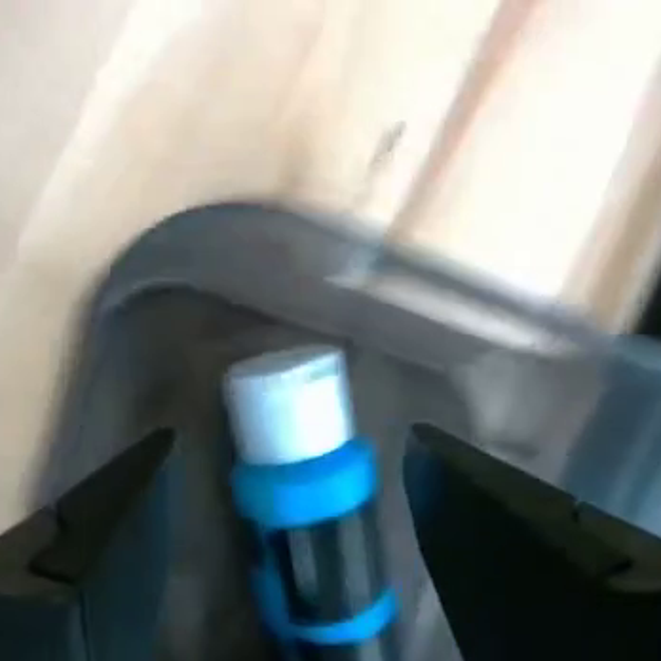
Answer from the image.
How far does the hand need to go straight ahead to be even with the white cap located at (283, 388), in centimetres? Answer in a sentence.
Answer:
Depth-wise, along the approach, the white cap located at (283, 388) lies in front of the fingers by 2.9 centimetres.
